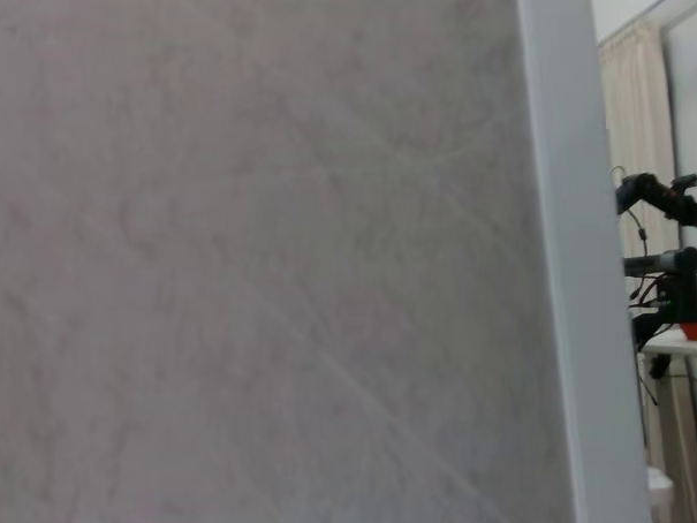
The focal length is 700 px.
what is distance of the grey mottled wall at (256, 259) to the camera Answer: 50.2 centimetres
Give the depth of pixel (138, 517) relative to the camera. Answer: 49.0 centimetres
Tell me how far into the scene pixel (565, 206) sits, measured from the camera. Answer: 52.7 centimetres
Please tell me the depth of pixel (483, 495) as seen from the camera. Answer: 52.2 centimetres
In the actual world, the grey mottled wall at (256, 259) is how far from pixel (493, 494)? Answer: 24.8 centimetres
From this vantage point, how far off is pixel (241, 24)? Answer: 51.3 centimetres
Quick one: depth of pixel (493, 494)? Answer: 52.3 centimetres
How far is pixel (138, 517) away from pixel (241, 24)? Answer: 35.8 centimetres
